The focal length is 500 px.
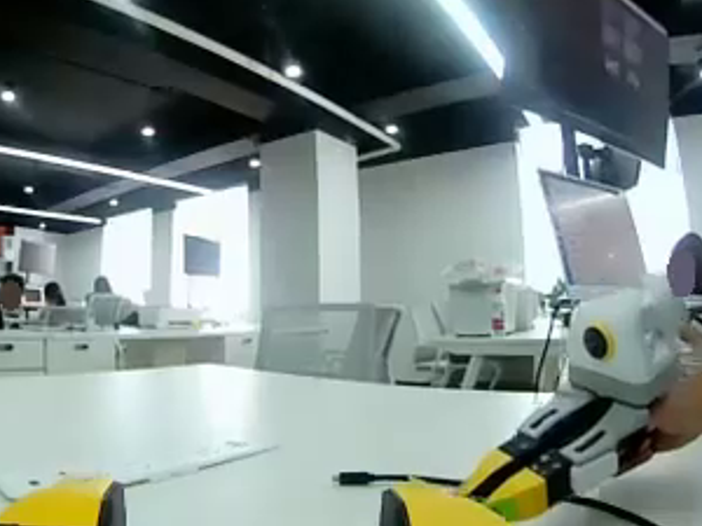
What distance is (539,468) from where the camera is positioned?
0.269 m

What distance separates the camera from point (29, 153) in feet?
13.788

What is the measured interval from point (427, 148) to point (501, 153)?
2.654 ft

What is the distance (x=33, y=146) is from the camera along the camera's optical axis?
443.4cm

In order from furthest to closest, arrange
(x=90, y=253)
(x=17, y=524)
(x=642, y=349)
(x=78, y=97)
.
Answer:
(x=90, y=253) > (x=78, y=97) > (x=642, y=349) > (x=17, y=524)

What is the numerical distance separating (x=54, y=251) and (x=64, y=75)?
8.049ft

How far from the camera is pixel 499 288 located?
231.2 cm

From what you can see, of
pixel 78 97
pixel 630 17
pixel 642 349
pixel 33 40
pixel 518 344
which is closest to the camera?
pixel 642 349

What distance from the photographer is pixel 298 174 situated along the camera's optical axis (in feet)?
13.915

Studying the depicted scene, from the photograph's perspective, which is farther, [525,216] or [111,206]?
[111,206]

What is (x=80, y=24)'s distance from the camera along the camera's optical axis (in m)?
2.653

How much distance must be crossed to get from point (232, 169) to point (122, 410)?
5104 millimetres

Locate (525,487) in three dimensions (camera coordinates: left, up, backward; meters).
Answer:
(-0.108, -0.129, -0.258)

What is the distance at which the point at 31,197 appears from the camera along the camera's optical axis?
5167mm

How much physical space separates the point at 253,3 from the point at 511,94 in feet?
8.621

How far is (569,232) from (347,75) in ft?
11.007

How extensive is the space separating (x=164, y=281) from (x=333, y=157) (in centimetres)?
252.7

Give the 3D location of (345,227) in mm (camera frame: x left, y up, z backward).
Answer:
(48, 303, -4319)

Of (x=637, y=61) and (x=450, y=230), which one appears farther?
(x=450, y=230)

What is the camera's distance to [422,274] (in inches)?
190.68

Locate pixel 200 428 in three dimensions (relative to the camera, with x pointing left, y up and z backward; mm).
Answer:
(177, -204, -558)

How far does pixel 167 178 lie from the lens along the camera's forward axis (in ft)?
17.550
